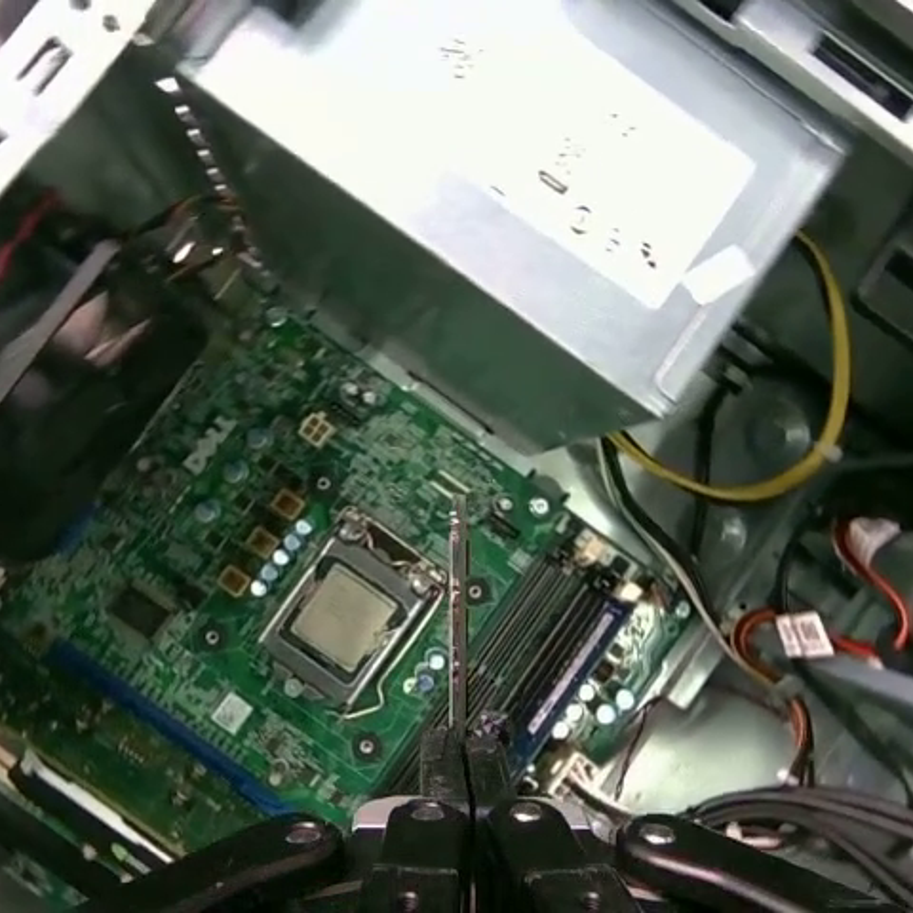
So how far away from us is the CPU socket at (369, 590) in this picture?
29.8 centimeters.
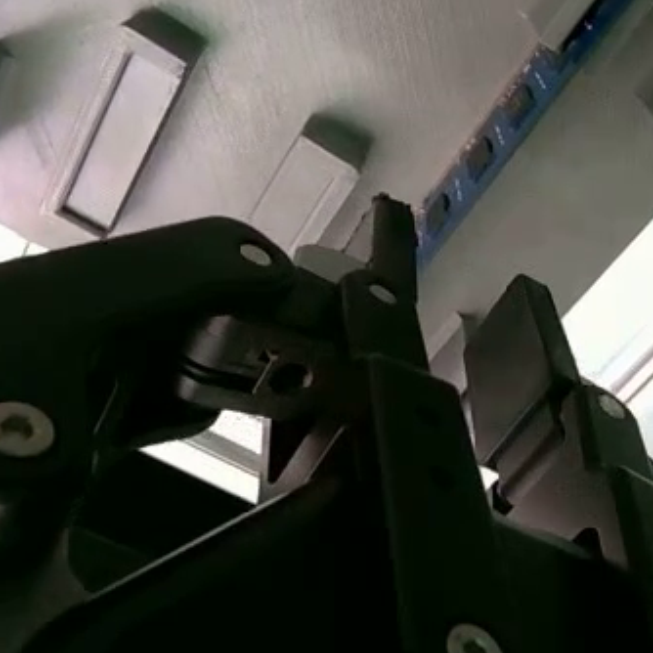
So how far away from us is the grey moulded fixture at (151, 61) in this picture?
17.7 centimeters.
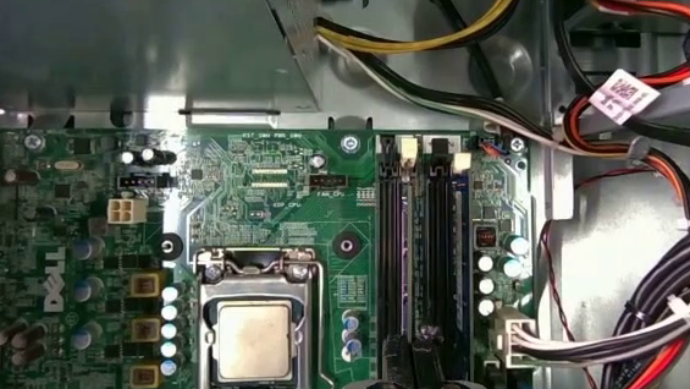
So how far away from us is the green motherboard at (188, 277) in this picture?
20.2 centimeters.
